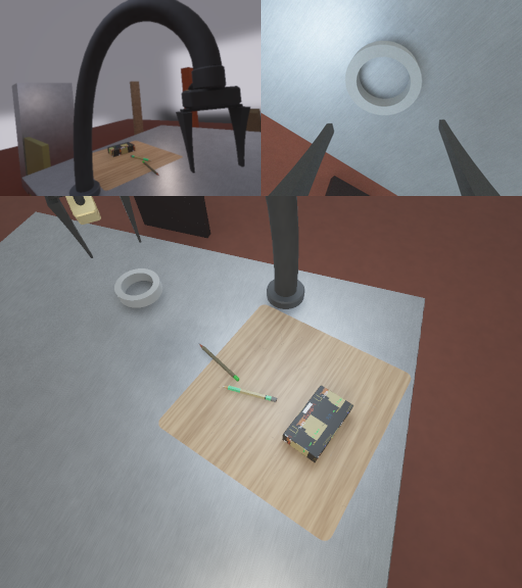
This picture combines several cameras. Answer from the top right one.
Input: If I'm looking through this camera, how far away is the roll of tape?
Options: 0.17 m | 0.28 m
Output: 0.28 m
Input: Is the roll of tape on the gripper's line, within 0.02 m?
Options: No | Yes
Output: No
